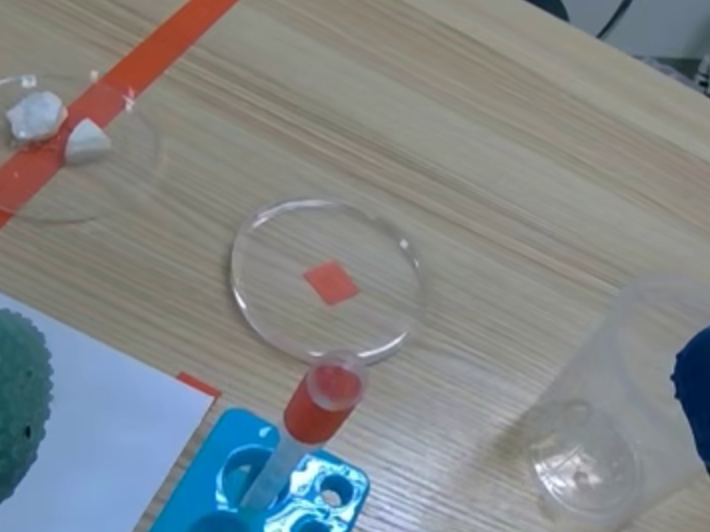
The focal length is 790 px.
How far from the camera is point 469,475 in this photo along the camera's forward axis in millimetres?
314

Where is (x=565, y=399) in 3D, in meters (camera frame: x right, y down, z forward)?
(0.081, 0.051, 0.293)

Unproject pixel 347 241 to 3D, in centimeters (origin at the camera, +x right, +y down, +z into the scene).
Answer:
(-0.3, -1.1, 37.2)

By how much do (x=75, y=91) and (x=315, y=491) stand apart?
0.820 feet

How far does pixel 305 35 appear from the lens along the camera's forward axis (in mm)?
455

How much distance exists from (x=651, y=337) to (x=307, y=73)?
24.2cm

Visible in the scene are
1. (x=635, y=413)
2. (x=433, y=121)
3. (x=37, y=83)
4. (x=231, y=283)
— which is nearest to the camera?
(x=635, y=413)

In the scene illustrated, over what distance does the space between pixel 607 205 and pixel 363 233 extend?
0.149 m

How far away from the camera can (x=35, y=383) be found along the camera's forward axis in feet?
0.341

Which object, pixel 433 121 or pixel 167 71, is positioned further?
pixel 433 121

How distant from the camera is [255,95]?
415 millimetres

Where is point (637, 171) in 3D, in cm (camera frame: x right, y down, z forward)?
(16.8, -5.7, 45.8)

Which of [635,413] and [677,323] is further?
[677,323]

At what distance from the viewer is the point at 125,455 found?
11.34 inches

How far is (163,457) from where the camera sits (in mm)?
291

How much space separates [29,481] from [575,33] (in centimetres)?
43.0

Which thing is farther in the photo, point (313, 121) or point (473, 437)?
point (313, 121)

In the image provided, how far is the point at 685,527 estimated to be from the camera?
0.321 meters

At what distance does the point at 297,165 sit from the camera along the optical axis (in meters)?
0.393

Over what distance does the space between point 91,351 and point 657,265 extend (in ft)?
0.942

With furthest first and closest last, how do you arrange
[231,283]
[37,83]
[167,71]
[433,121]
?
1. [433,121]
2. [167,71]
3. [37,83]
4. [231,283]

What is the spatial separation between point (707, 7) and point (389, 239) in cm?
147.1

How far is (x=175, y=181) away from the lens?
1.214 ft
